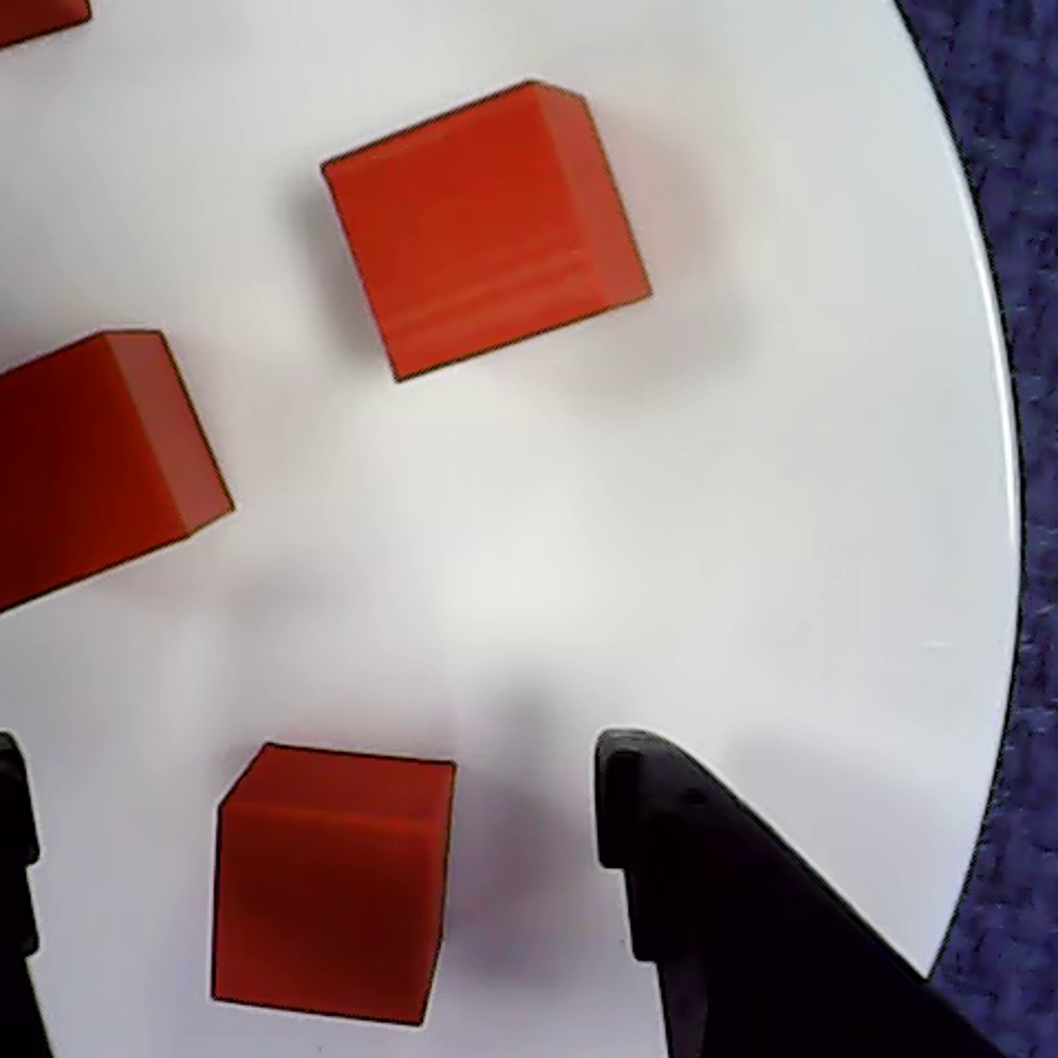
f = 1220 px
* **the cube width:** 0.9 inches
